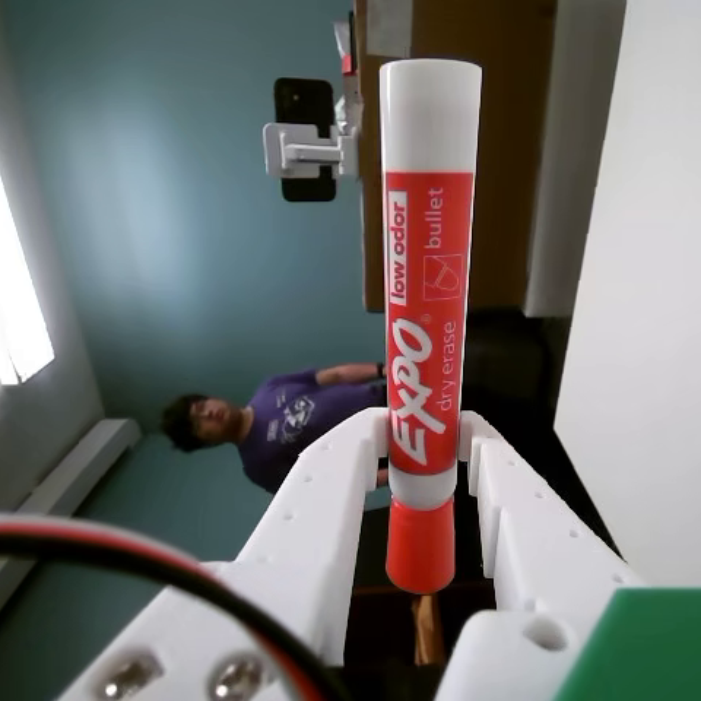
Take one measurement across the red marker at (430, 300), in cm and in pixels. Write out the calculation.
Actual size ≈ 14.6 cm
Edge pixels: (430, 60), (430, 592)
Size in the image = 592 − 60 = 532 px
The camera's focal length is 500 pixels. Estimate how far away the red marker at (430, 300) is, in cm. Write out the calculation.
Distance from the camera = focal length × actual size ÷ size in the image = 500 × 14.6 ÷ 532 = 13.7 cm
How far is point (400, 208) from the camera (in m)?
0.118
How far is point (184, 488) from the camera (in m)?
3.635
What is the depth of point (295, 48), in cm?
295.2
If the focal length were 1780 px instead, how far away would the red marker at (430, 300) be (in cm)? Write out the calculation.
Distance from the camera = focal length × actual size ÷ size in the image = 1780 × 14.6 ÷ 532 = 48.8 cm
